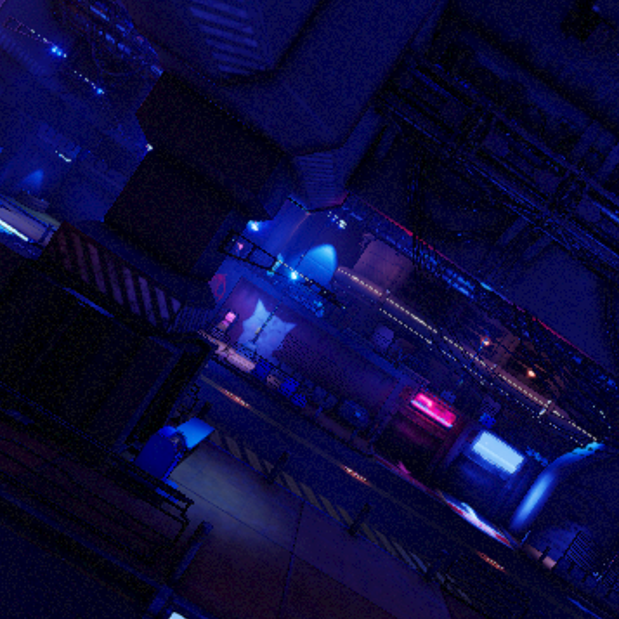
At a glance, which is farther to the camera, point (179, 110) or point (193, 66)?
point (179, 110)

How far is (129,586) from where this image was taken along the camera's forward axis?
8.78 metres

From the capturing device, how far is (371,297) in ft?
134

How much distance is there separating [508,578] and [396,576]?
36.1 feet

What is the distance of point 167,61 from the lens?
11.7 metres

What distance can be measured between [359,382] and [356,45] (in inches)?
1042

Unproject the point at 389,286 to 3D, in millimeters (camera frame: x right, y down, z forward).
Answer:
(6186, -1557, 41408)

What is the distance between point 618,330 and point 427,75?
858 centimetres

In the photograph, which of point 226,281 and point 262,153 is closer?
point 262,153

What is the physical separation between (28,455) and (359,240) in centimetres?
4619

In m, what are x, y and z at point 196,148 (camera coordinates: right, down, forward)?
(-2.24, -3.29, 12.28)

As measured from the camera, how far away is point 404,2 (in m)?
11.5

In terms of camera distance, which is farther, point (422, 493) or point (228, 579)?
point (422, 493)

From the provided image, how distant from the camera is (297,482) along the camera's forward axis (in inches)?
725

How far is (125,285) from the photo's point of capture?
12275 millimetres

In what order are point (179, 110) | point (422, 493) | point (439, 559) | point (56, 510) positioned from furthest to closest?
point (422, 493) → point (439, 559) → point (179, 110) → point (56, 510)

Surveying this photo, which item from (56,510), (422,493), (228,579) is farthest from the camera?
(422,493)

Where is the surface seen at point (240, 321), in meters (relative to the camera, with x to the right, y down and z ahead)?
(-4.16, 0.93, 36.29)

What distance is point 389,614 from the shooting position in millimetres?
12316

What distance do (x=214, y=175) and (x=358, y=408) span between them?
79.2 feet

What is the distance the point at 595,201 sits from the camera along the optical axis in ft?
39.1

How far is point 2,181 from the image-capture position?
3785 cm

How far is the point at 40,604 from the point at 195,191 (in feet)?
27.3
